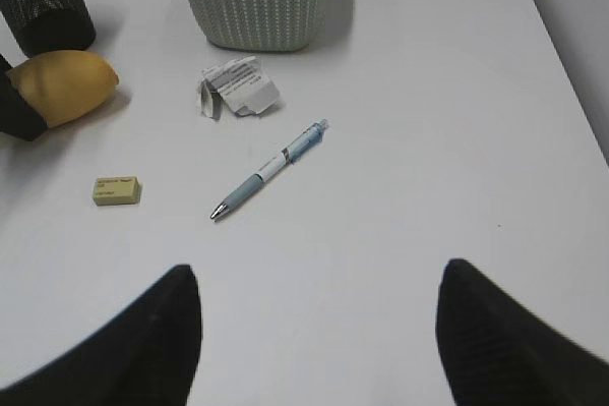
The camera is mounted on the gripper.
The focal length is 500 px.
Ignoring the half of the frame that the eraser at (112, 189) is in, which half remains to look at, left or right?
right

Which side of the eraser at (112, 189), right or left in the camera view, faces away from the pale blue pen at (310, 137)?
left

